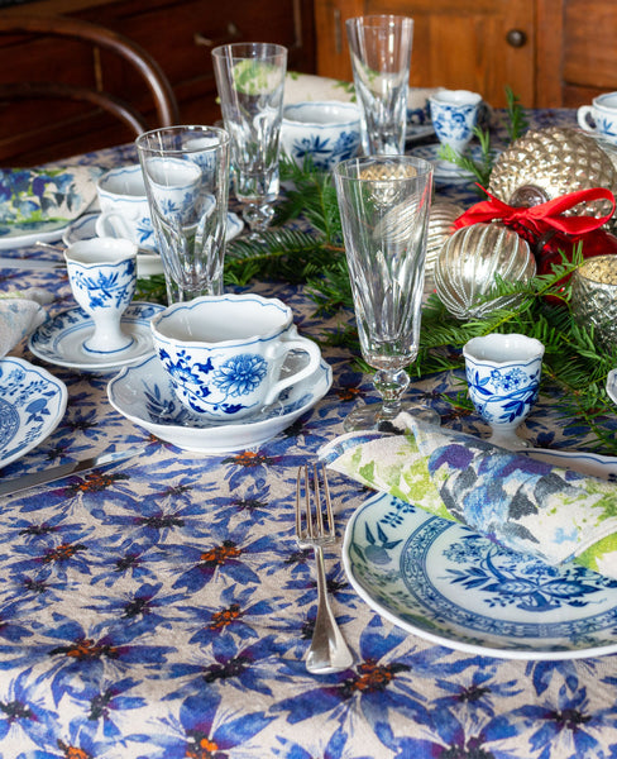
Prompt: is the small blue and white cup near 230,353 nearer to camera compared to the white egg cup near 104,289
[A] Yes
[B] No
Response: A

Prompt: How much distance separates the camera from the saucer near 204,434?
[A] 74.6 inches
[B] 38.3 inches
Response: B

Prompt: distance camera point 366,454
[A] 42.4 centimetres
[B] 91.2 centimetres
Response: B

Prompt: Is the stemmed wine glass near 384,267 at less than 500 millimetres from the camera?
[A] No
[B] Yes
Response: A

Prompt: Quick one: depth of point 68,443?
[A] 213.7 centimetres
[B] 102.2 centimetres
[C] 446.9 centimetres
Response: B

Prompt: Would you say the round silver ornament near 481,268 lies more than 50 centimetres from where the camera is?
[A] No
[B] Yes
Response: B

